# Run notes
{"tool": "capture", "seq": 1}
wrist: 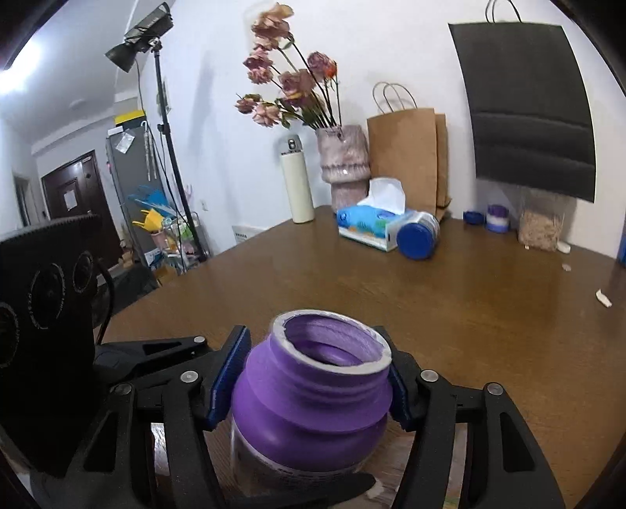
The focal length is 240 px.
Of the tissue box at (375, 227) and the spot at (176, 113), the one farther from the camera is the spot at (176, 113).
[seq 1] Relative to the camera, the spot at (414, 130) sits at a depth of 16.5 inches.
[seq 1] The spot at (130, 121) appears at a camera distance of 67.3 inches.
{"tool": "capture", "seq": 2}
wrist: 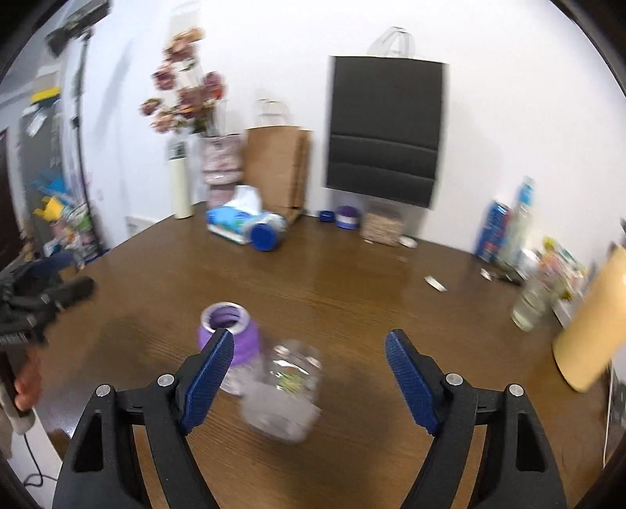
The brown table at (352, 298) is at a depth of 15.6 inches.
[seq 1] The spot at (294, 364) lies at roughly 2.5 inches from the camera.
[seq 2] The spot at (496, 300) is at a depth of 15.6 inches.
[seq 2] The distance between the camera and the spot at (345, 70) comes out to 15.0 inches.
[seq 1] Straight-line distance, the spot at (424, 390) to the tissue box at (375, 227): 14.2 inches.
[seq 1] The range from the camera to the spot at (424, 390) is 2.7 inches.
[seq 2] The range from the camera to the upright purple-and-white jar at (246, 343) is 8.1 inches.
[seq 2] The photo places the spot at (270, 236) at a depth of 19.0 inches.
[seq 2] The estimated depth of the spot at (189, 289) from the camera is 15.3 inches.
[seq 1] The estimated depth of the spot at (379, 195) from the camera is 17.6 inches.
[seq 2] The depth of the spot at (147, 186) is 36.3 inches.
